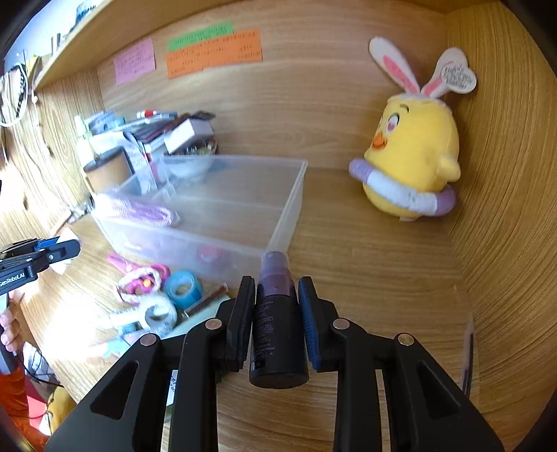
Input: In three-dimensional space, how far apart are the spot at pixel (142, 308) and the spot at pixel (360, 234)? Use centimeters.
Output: 26.3 centimeters
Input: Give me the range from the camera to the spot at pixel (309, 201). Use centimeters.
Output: 32.2 centimeters
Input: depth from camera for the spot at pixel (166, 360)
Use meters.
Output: 0.060 meters
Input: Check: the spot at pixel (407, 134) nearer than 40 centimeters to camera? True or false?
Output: true
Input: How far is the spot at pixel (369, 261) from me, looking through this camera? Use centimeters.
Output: 22.9 centimeters
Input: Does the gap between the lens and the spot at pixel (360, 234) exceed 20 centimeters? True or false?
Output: true
